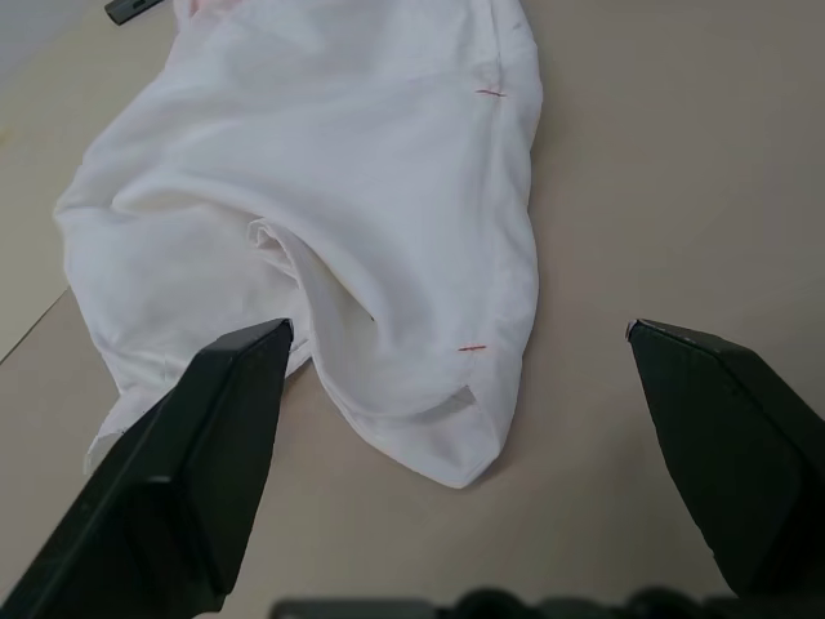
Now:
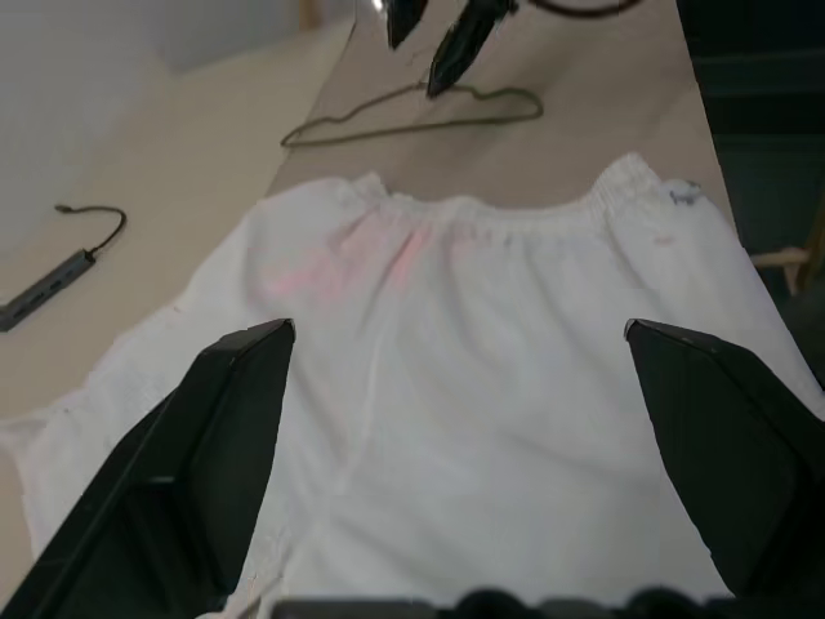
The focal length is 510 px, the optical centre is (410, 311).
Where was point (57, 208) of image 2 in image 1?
out of view
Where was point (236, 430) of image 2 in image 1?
on the gripper
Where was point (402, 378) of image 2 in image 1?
[512, 104]
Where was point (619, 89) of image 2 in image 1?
out of view
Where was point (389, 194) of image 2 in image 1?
out of view
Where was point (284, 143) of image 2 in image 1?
out of view
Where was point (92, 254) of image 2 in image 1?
out of view
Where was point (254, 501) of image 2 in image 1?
on the gripper
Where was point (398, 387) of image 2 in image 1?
[504, 112]
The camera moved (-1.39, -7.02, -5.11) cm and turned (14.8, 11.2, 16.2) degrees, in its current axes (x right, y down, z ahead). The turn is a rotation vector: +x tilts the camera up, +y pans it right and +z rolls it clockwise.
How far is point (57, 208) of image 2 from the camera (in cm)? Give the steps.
In image 1: out of view, so can't triangulate
Estimated depth ≈ 66.8 cm
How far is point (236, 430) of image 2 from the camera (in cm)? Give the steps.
In image 1: it moves with the camera, so can't triangulate
Estimated depth ≈ 7.3 cm
